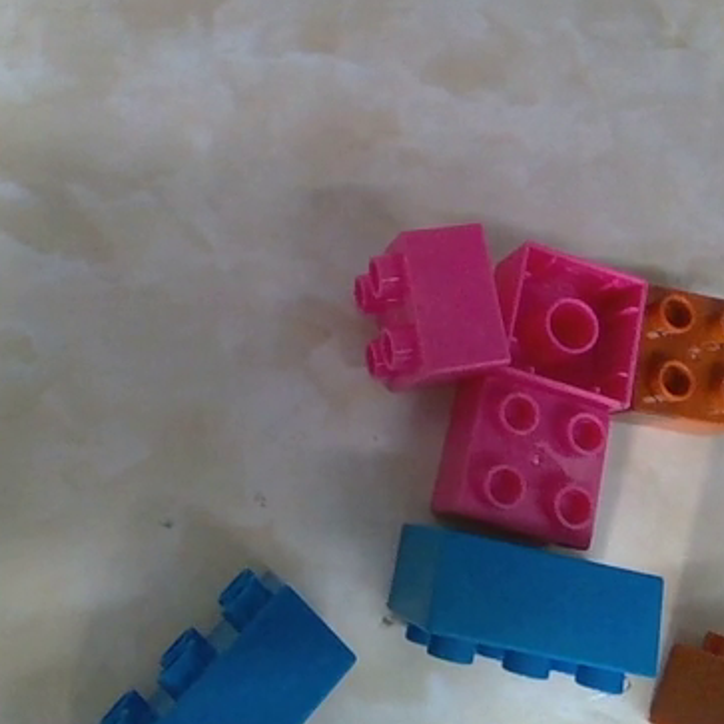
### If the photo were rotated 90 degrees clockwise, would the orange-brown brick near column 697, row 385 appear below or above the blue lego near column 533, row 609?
Below.

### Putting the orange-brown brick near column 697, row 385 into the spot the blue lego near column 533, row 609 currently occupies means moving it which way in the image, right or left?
Left.

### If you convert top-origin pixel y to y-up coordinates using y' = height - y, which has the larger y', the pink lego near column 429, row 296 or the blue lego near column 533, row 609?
The pink lego.

